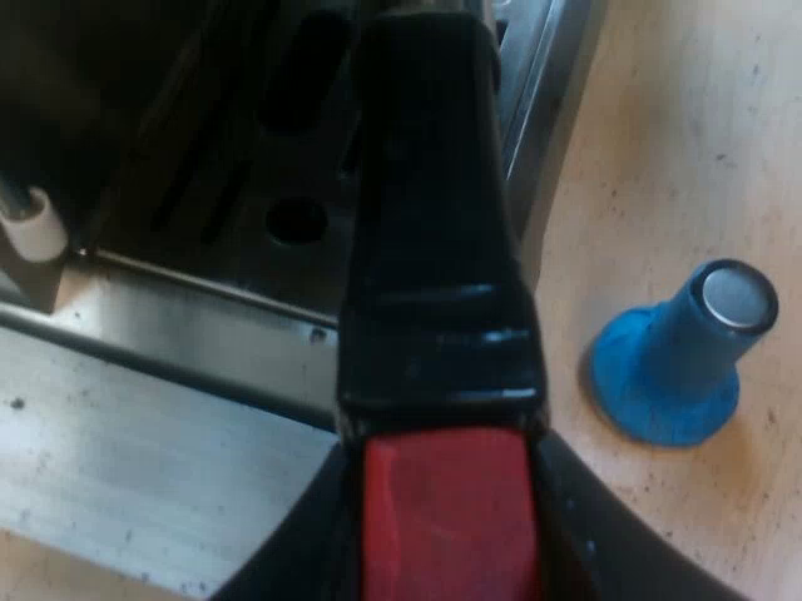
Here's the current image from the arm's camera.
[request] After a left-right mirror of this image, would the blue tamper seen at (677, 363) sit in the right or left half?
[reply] Left
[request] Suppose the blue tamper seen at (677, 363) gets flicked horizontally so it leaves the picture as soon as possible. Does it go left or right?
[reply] Right
